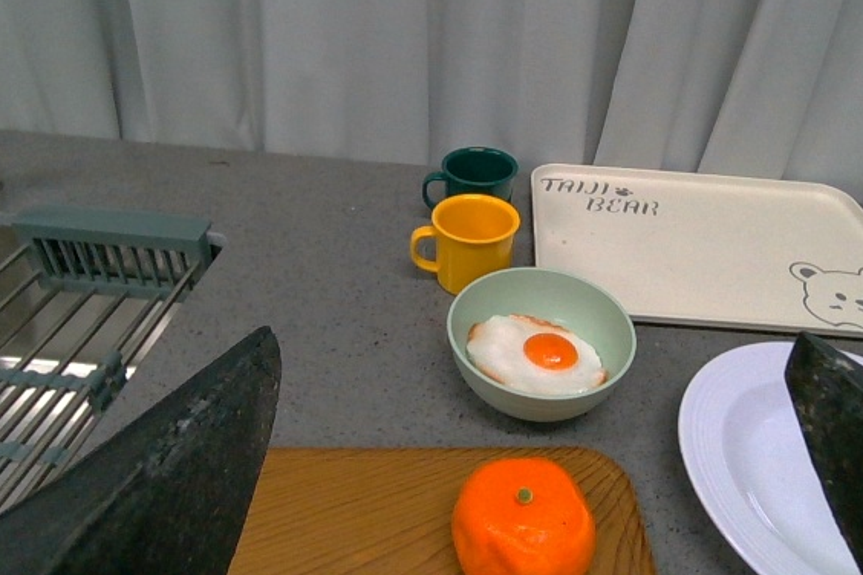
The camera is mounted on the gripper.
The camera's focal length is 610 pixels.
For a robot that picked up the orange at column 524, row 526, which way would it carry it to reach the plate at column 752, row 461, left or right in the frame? right
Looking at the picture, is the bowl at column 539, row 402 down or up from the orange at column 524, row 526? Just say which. up
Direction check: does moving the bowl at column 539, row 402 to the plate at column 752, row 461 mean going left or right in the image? right
